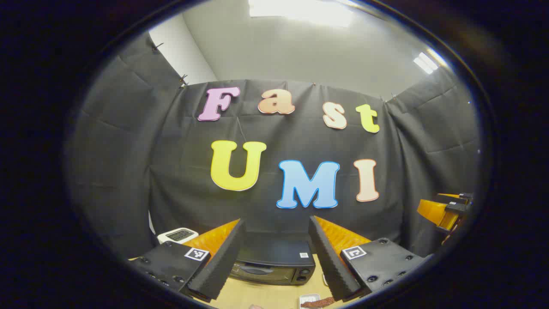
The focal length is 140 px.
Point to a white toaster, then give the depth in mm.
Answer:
(177,234), 451 mm

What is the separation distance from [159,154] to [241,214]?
77.7 centimetres

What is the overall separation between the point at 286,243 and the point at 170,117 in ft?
4.193

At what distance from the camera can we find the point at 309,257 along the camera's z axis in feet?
1.273

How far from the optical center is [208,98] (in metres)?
0.908

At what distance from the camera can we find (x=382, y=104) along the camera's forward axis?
0.702m

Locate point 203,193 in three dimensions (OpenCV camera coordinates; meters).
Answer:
(-0.447, 0.256, 0.751)

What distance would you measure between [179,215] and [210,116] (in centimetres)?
83.4

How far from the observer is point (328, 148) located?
799mm

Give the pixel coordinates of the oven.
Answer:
(274, 264)

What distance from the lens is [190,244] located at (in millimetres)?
71

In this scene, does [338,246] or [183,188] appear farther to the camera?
[183,188]

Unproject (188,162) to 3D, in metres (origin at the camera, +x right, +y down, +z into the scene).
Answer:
(-0.578, 0.032, 0.791)

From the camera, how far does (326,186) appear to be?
0.754m

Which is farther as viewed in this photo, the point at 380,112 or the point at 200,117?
the point at 200,117

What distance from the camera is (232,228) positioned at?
113 mm

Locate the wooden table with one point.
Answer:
(266,296)

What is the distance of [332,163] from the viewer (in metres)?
0.775

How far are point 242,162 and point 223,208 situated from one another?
345 millimetres

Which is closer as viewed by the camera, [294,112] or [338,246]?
[338,246]
